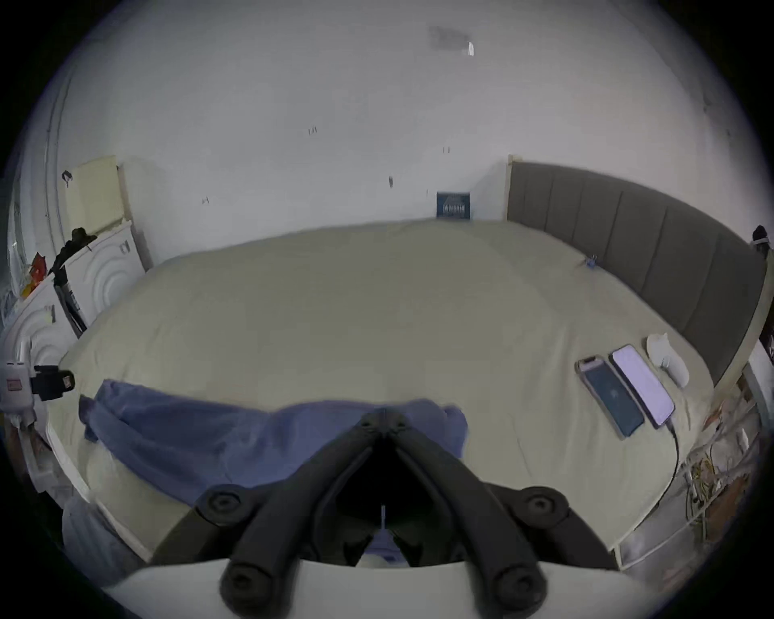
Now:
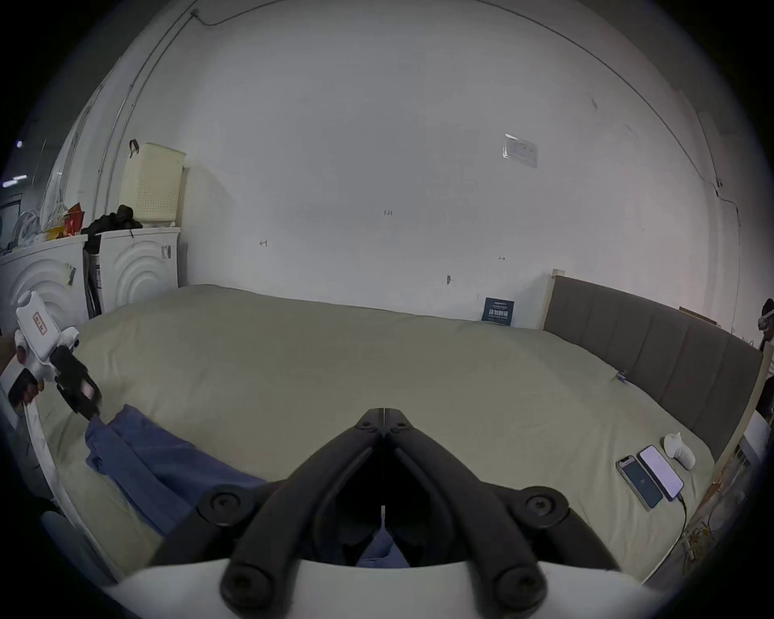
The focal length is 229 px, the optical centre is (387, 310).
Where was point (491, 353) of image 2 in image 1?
[432, 245]
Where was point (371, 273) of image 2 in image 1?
[310, 194]
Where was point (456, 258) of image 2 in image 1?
[395, 158]
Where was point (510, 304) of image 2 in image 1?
[466, 196]
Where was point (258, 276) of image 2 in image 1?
[209, 232]
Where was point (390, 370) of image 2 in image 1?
[312, 278]
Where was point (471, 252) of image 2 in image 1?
[411, 149]
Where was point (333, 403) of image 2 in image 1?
[249, 319]
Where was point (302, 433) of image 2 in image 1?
[218, 350]
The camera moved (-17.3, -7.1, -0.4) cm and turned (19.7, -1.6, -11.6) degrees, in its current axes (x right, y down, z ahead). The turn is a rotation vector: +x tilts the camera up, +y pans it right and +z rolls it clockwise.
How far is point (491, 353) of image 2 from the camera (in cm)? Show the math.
Same point in image 1: (432, 245)
Lens distortion: too large to triangulate
Depth by eye ≈ 70.3 cm
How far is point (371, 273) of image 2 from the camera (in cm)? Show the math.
Same point in image 1: (310, 194)
Lens distortion: too large to triangulate
Depth by eye ≈ 110.6 cm
